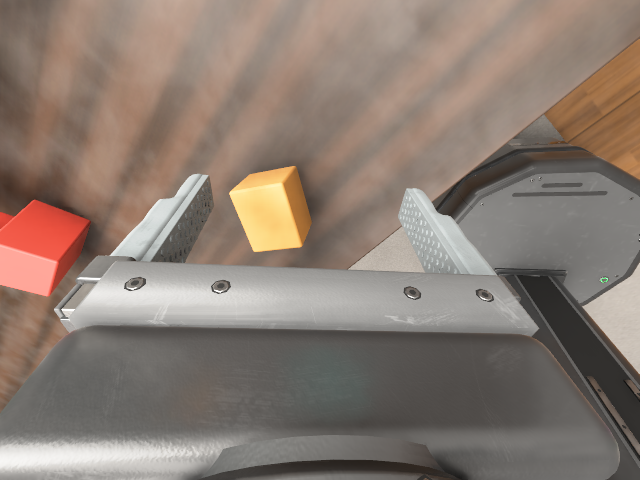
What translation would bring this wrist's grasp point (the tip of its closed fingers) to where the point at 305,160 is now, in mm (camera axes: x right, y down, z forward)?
(-5, -33, 42)

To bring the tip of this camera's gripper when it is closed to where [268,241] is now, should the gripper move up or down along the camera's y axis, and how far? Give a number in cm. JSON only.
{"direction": "down", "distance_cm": 2.6}

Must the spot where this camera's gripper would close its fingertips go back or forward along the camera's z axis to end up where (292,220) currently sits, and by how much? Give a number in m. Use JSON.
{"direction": "forward", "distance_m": 0.027}

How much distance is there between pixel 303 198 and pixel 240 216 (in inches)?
1.96

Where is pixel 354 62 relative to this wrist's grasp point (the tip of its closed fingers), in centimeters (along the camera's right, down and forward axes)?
(2.7, -8.2, 0.5)

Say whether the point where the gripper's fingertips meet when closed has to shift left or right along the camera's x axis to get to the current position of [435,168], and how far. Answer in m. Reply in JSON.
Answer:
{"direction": "right", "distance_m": 0.086}

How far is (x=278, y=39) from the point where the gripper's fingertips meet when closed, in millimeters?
98

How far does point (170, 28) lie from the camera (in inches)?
6.84

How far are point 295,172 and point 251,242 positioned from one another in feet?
0.200

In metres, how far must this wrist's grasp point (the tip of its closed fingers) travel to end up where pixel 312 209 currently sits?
0.063

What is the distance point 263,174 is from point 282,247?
0.056 meters

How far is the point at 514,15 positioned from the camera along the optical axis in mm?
144

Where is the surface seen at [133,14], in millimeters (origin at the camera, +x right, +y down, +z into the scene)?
(-117, -141, 173)

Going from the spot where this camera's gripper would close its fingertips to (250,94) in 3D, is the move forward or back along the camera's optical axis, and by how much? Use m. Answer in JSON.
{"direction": "forward", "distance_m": 0.024}

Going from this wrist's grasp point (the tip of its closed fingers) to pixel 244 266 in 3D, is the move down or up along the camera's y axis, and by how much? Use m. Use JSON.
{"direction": "down", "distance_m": 0.033}

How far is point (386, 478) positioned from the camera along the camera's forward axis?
0.036 metres

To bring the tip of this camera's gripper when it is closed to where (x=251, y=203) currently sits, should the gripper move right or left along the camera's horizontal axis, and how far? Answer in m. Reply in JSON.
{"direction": "left", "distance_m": 0.040}

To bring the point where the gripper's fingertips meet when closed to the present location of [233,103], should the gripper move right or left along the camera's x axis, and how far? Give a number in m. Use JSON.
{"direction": "left", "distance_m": 0.054}

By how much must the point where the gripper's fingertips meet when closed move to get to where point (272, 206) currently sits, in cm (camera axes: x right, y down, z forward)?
(-2.6, 0.3, 2.4)

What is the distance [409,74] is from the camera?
0.165 metres
